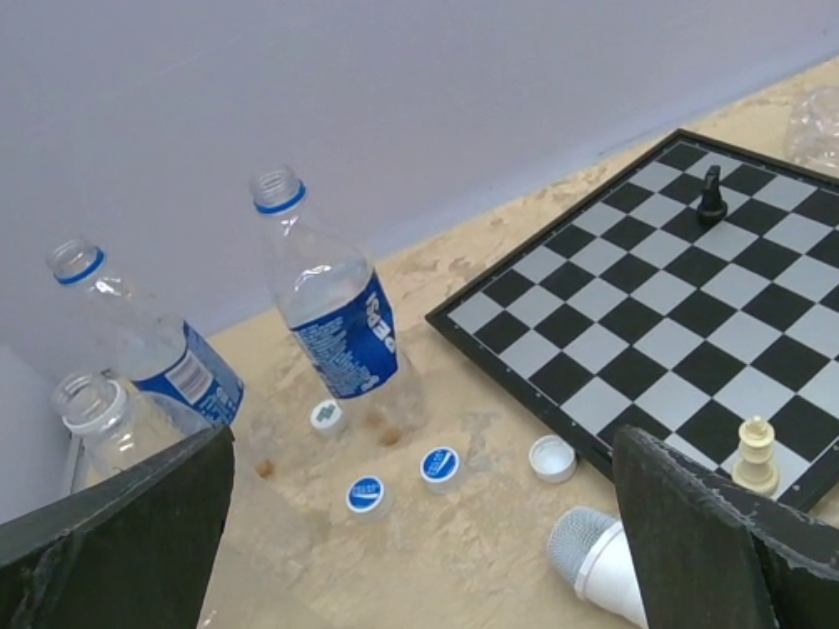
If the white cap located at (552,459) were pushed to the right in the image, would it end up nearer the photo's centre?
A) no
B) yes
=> A
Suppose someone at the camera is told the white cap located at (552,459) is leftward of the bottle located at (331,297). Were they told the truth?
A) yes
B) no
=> B
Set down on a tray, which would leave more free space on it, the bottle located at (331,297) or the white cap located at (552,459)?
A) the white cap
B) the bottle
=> A
